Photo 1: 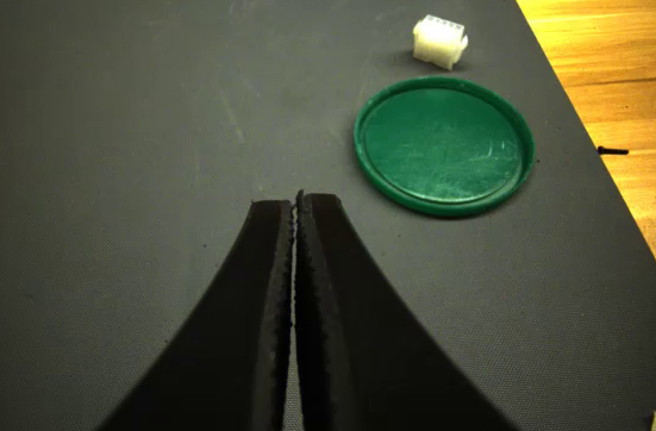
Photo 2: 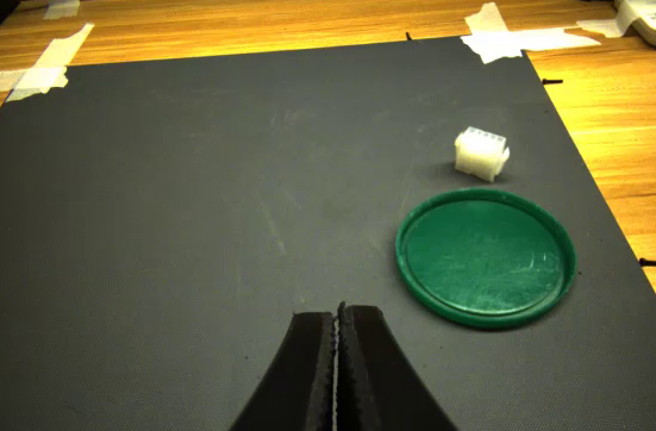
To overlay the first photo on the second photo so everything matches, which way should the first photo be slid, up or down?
down
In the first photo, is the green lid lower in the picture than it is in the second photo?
no
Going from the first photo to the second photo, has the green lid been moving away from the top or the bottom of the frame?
the top
